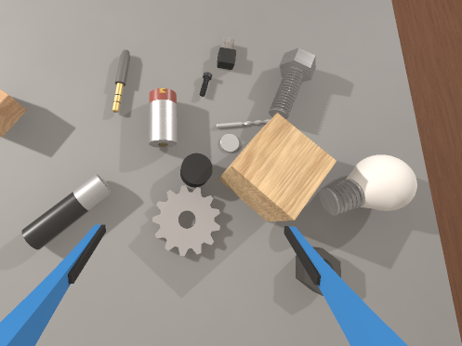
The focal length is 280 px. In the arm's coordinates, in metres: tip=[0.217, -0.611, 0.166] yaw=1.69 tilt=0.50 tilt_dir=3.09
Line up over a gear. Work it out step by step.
Gear: pixel (181, 233)
Going straight down, the gripper lands at: (183, 227)
Offset right in the image ≈ -0.002 m
Offset up in the image ≈ -0.005 m
Image right, in the arm's axes = (cos(yaw), sin(yaw)) = (cos(1.69), sin(1.69)) = (-0.119, 0.993)
Image up, in the arm's axes = (-sin(yaw), cos(yaw)) = (-0.993, -0.119)
Move = offset right · image right + offset up · image up = -0.002 · (-0.119, 0.993) + (-0.005) · (-0.993, -0.119) = (0.005, -0.001) m
New position = tip + move = (0.217, -0.611) + (0.005, -0.001) = (0.222, -0.612) m
Distance to move = √(0.005² + (-0.001)²) = 0.005 m
Lined up to begin with (within 0.02 m)? 0.005 < 0.02, so yes
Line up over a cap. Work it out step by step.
Cap: pixel (196, 170)
Going straight down, the gripper lands at: (183, 227)
Offset right in the image ≈ 0.009 m
Offset up in the image ≈ 0.047 m
Image right, in the arm's axes = (cos(yaw), sin(yaw)) = (cos(1.69), sin(1.69)) = (-0.119, 0.993)
Image up, in the arm's axes = (-sin(yaw), cos(yaw)) = (-0.993, -0.119)
Move = offset right · image right + offset up · image up = 0.009 · (-0.119, 0.993) + 0.047 · (-0.993, -0.119) = (-0.048, 0.003) m
New position = tip + move = (0.217, -0.611) + (-0.048, 0.003) = (0.169, -0.608) m
Distance to move = √((-0.048)² + 0.003²) = 0.048 m
Lined up to begin with (within 0.02 m)? 0.048 ≥ 0.02, so no
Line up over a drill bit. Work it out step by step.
Drill bit: pixel (240, 124)
Going straight down, the gripper lands at: (183, 227)
Offset right in the image ≈ 0.054 m
Offset up in the image ≈ 0.099 m
Image right, in the arm's axes = (cos(yaw), sin(yaw)) = (cos(1.69), sin(1.69)) = (-0.119, 0.993)
Image up, in the arm's axes = (-sin(yaw), cos(yaw)) = (-0.993, -0.119)
Move = offset right · image right + offset up · image up = 0.054 · (-0.119, 0.993) + 0.099 · (-0.993, -0.119) = (-0.105, 0.042) m
New position = tip + move = (0.217, -0.611) + (-0.105, 0.042) = (0.112, -0.569) m
Distance to move = √((-0.105)² + 0.042²) = 0.113 m
Lined up to begin with (within 0.02 m)? 0.113 ≥ 0.02, so no
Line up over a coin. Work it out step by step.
Coin: pixel (230, 142)
Going straight down, the gripper lands at: (183, 227)
Offset right in the image ≈ 0.044 m
Offset up in the image ≈ 0.079 m
Image right, in the arm's axes = (cos(yaw), sin(yaw)) = (cos(1.69), sin(1.69)) = (-0.119, 0.993)
Image up, in the arm's axes = (-sin(yaw), cos(yaw)) = (-0.993, -0.119)
Move = offset right · image right + offset up · image up = 0.044 · (-0.119, 0.993) + 0.079 · (-0.993, -0.119) = (-0.084, 0.034) m
New position = tip + move = (0.217, -0.611) + (-0.084, 0.034) = (0.133, -0.577) m
Distance to move = √((-0.084)² + 0.034²) = 0.091 m
Lined up to begin with (within 0.02 m)? 0.091 ≥ 0.02, so no
